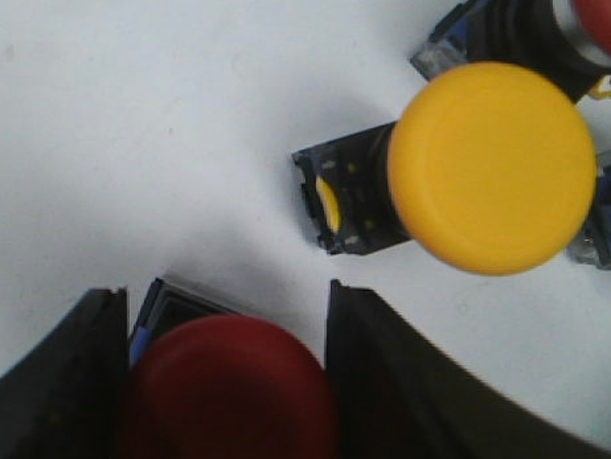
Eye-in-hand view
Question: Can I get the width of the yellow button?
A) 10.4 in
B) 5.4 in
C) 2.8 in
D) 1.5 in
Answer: D

